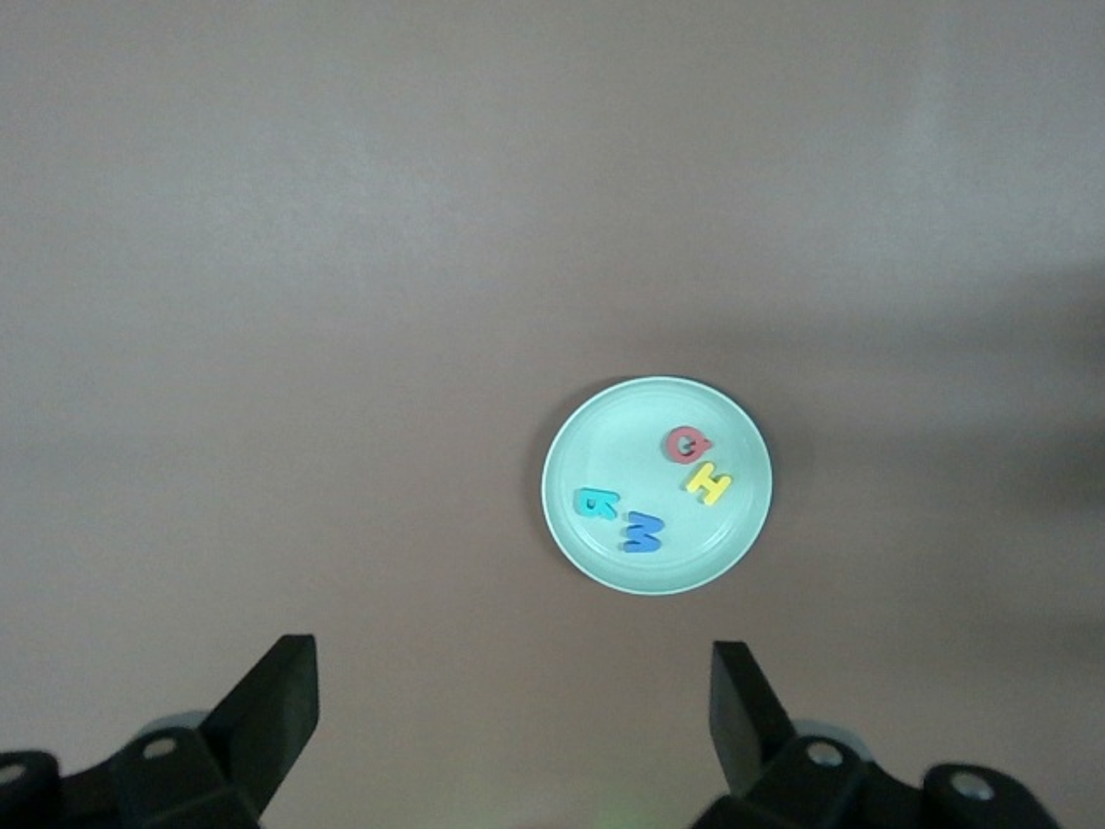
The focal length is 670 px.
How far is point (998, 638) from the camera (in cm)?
64.6
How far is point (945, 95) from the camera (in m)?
0.538
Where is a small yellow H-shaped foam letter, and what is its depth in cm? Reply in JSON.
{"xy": [715, 487], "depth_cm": 59.7}
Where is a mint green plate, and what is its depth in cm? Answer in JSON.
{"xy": [627, 487], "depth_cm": 60.5}
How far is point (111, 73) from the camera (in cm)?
52.8
